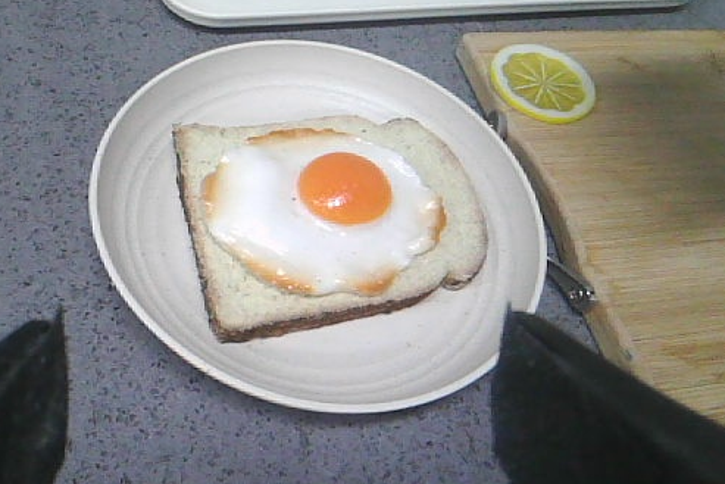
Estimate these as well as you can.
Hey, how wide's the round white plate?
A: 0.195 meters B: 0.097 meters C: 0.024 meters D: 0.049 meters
A
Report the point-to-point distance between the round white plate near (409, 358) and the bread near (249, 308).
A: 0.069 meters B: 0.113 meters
A
